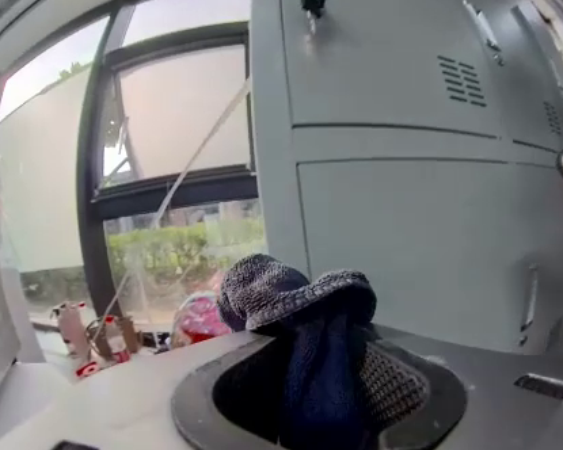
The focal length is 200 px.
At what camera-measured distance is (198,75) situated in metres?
0.93

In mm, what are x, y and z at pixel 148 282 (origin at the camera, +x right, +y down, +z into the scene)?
(-702, 298, 985)

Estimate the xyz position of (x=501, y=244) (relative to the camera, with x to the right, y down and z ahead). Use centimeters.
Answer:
(25.5, 2.4, 16.0)

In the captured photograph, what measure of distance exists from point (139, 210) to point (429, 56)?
3.634ft

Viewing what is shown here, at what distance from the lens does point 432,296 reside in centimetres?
16.0

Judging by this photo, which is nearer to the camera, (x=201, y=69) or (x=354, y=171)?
(x=354, y=171)

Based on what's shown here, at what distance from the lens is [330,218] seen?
0.16 m

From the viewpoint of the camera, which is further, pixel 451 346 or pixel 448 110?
pixel 448 110

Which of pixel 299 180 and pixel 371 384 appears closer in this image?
pixel 371 384

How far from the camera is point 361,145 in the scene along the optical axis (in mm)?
154

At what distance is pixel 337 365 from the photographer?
0.276 ft

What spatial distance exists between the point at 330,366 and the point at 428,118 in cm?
22.0

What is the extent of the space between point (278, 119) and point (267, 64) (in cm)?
5.5

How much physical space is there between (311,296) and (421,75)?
0.775 ft

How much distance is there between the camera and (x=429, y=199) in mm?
157

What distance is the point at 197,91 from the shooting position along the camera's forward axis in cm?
93.7

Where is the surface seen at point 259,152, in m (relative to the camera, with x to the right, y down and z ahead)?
(-0.017, -0.056, 0.153)

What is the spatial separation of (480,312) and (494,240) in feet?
0.29

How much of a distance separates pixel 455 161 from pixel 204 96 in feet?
3.74

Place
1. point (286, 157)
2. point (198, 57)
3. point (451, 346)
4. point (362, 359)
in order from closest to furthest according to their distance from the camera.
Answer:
point (451, 346) < point (362, 359) < point (286, 157) < point (198, 57)

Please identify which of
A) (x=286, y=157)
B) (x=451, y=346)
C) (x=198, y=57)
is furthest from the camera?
(x=198, y=57)

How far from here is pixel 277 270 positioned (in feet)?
0.34

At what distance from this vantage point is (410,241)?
15.8cm
